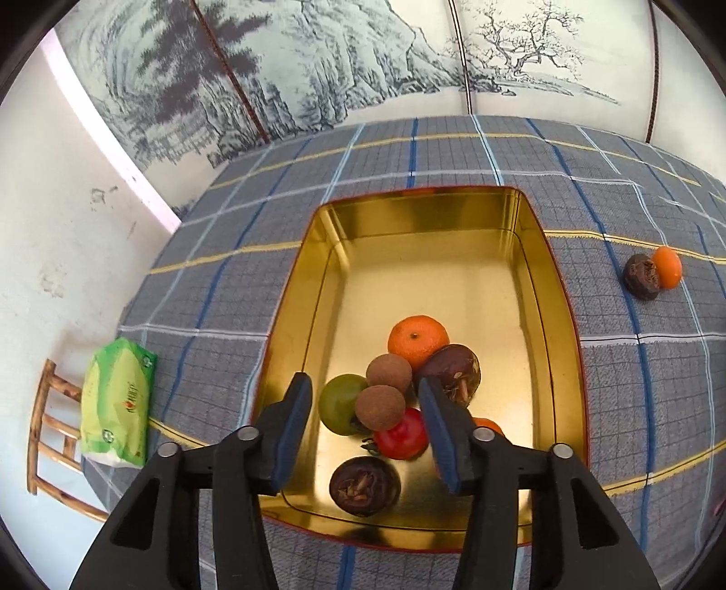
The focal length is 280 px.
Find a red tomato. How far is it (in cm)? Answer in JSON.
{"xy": [407, 439], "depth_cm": 13.5}
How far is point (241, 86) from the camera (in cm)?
44.6
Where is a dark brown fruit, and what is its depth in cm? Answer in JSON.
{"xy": [364, 484], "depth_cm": 12.8}
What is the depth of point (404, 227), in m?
0.24
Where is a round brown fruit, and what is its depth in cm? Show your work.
Pixel: (379, 404)
Edges: (354, 409), (405, 405)
Size in the image = sqrt((405 - 354)^2 + (409 - 405)^2) = 51 px
True size ≈ 2.5 cm
Distance from the camera = focal length * true size / size in the image = 280 * 2.5 / 51 = 13.7 cm
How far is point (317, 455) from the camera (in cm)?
16.5
